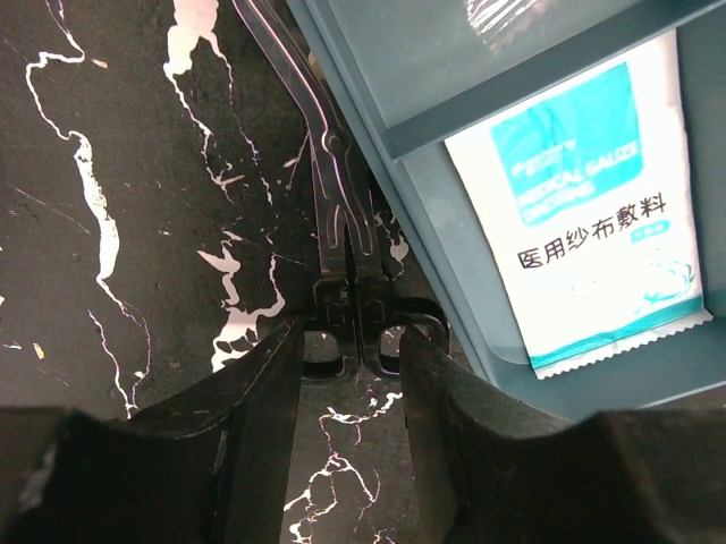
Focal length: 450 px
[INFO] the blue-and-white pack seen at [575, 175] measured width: 56 mm
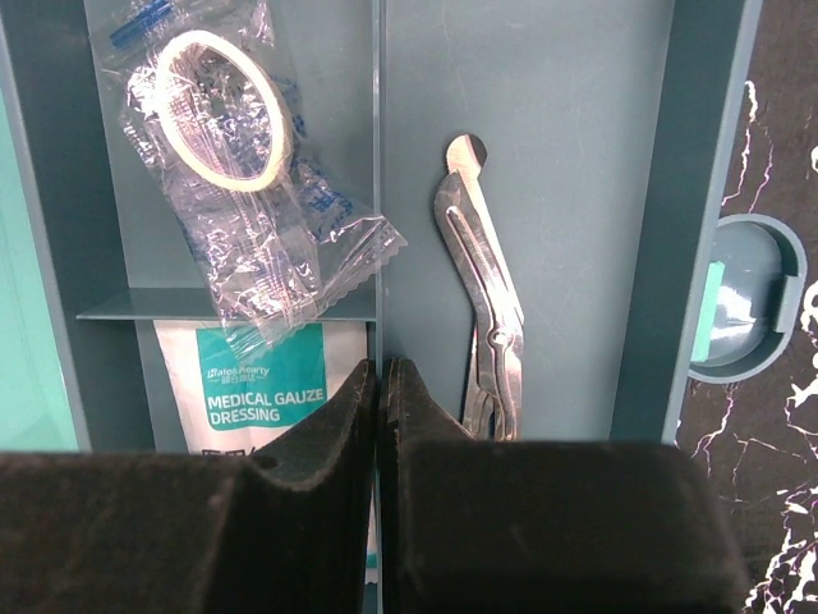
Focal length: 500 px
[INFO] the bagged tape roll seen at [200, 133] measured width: 37 mm
